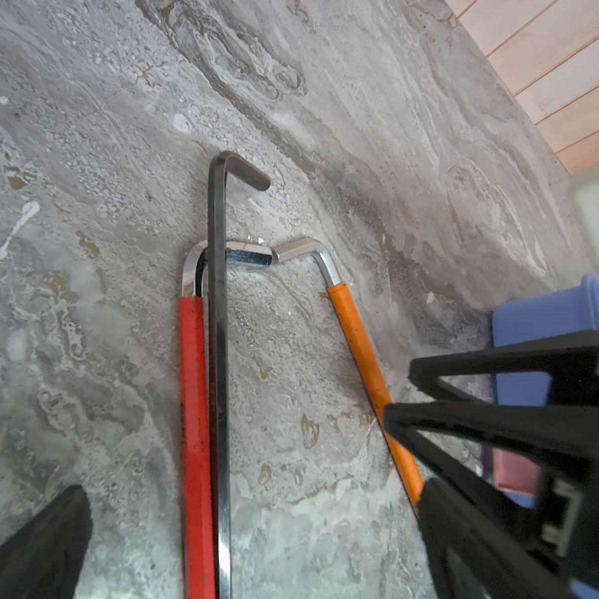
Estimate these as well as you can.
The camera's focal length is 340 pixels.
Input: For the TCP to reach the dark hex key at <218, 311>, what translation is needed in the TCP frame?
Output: Left: 0.6 inches; up: 0.7 inches; forward: 3.0 inches.
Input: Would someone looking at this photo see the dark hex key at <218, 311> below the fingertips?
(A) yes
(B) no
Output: B
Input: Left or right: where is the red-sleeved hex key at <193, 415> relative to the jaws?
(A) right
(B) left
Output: B
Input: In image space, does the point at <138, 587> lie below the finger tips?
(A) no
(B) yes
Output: B
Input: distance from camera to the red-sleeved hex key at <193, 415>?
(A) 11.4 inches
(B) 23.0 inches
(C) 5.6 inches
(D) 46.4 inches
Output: C
